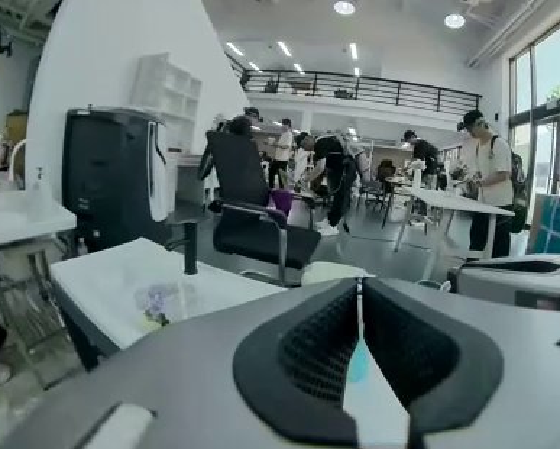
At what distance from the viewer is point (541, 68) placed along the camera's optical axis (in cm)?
152.2

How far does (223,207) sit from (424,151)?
3099 mm

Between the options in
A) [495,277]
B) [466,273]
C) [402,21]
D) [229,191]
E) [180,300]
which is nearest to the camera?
[495,277]

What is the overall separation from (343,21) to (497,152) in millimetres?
6141

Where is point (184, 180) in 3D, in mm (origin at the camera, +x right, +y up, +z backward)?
(-1483, 618, -3402)

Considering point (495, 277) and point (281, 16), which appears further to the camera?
point (281, 16)

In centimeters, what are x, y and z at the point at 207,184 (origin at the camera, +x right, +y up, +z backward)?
(-114.3, 58.3, -350.1)

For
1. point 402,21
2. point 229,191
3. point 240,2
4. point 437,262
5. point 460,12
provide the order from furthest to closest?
point 240,2, point 402,21, point 460,12, point 437,262, point 229,191

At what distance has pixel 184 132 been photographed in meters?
3.139

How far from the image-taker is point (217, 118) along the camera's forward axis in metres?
3.609

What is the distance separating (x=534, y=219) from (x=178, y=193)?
5157mm

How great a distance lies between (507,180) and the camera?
1.056m

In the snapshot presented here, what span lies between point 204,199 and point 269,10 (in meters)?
6.030

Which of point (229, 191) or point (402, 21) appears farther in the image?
point (402, 21)

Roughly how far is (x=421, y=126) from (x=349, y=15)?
12.858 ft

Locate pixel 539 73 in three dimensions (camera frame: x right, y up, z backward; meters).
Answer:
(5.129, 2.897, -1.633)

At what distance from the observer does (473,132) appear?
1.199 metres

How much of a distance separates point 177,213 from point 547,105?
649.6 cm

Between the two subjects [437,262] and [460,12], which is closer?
[437,262]

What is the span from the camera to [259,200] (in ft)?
4.455

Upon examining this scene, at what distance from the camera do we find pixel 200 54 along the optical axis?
2747 mm

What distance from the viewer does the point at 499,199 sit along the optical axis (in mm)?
1137

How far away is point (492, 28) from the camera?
2081mm
